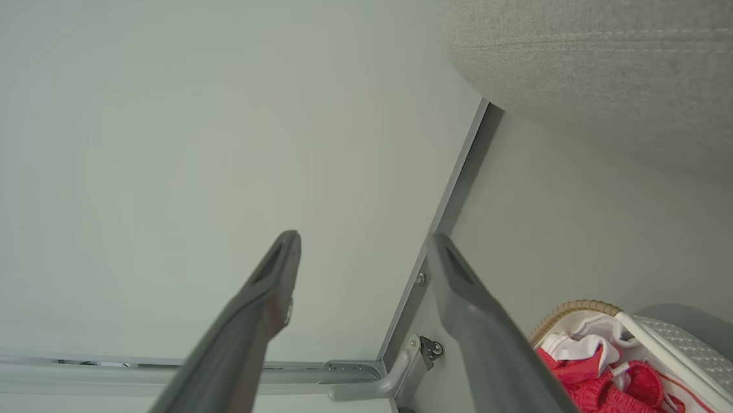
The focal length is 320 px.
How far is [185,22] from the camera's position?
1.689ft

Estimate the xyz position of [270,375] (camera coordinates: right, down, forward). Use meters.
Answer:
(-0.255, 0.450, 0.822)

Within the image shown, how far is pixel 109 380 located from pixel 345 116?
78.2 centimetres

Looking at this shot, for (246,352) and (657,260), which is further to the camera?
(657,260)

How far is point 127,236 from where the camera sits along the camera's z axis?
62.7cm

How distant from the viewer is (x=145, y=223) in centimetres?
62.7

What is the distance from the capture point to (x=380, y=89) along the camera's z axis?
63.3 centimetres

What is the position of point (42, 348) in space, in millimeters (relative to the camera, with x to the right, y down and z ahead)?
(-765, 335, 677)

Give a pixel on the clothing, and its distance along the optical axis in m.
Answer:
(607, 392), 0.320 m

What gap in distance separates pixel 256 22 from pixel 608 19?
53.4cm

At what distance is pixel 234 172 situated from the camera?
2.084ft

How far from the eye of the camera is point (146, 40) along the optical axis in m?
0.51

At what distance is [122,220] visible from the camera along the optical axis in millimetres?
612

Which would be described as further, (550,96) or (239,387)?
(550,96)

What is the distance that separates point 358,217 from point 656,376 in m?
0.55

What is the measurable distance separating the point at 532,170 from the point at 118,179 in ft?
2.60

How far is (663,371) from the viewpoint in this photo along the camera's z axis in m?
0.32

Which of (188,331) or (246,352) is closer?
(246,352)
